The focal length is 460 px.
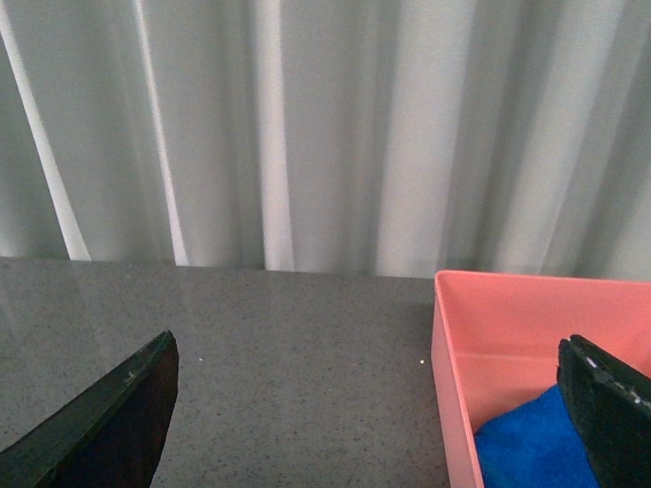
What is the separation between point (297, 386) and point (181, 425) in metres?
0.119

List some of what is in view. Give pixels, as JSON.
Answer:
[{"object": "pink bin", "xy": [457, 343]}]

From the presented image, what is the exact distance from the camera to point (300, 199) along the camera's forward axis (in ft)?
1.993

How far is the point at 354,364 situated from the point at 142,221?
401 millimetres

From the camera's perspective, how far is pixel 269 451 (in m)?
0.410

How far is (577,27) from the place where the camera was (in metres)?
0.474

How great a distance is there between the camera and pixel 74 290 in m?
0.617

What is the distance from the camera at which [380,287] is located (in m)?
0.639

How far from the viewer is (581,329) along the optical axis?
502 millimetres

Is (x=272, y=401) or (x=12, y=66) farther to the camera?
(x=12, y=66)

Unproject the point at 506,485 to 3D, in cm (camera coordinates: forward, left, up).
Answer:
(33.4, -13.3, -17.7)

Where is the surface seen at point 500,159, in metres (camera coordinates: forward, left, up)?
(0.600, -0.230, 0.111)

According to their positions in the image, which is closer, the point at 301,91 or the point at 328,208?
the point at 301,91

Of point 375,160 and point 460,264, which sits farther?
point 460,264

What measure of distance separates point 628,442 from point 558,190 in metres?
0.560

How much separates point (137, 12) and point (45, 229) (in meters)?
0.381

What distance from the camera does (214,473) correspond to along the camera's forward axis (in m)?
0.391

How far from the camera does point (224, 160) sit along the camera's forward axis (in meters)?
0.622
